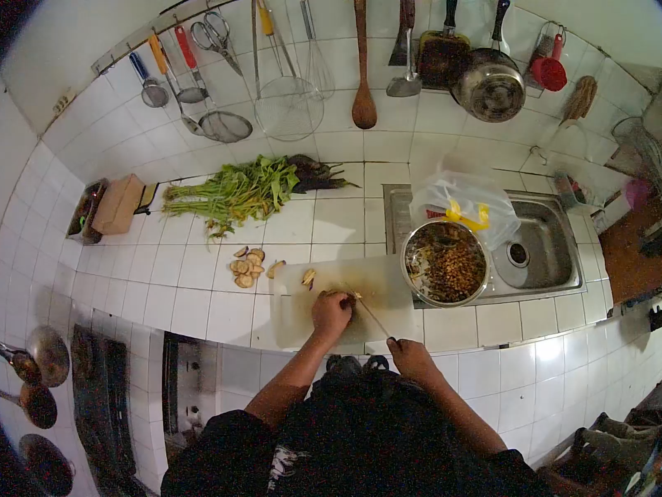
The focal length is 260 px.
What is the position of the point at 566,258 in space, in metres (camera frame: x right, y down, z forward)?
(0.832, 0.040, 0.619)

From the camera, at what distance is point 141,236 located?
84.6 centimetres

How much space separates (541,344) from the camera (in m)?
1.130

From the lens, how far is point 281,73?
1.685 ft

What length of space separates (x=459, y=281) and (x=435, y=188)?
25.0 cm

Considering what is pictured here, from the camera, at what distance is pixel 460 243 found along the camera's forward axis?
652 millimetres

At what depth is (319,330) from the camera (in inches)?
21.28

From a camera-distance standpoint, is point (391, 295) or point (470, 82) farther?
point (391, 295)

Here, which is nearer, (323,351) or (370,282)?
(323,351)

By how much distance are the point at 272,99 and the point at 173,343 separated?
4.031ft

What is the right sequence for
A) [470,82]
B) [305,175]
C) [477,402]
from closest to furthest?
[470,82]
[305,175]
[477,402]

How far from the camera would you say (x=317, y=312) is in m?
0.602

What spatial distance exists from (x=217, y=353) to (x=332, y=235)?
1.191 metres

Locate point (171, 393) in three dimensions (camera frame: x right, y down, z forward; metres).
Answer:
(-0.883, 0.784, 1.022)

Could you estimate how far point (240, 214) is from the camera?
2.624 ft

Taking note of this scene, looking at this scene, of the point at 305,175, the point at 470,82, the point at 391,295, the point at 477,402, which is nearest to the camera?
the point at 470,82

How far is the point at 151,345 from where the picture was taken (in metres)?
0.865

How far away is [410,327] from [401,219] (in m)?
0.315

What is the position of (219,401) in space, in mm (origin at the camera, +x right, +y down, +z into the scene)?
(-739, 981, 1326)

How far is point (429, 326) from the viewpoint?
135.8 cm

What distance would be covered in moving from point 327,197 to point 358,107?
0.296m

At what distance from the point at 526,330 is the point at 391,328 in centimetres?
42.4
